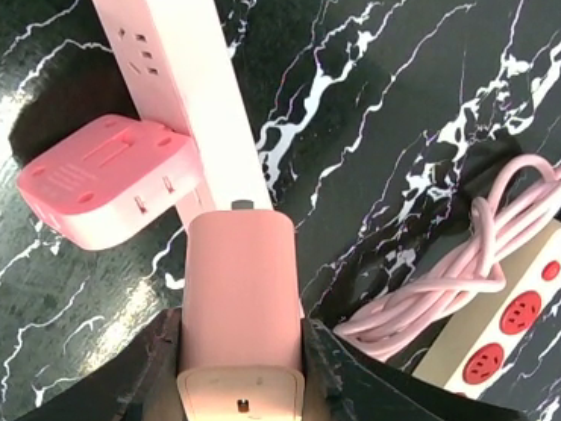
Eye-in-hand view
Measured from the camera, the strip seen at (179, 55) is 7.9 in away.
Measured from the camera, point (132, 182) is 7.8 in away.
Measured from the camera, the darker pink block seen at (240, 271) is 5.3 in away.
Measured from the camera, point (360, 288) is 14.7 in away.
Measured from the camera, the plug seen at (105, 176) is 8.1 in away.
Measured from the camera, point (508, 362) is 19.6 in away.
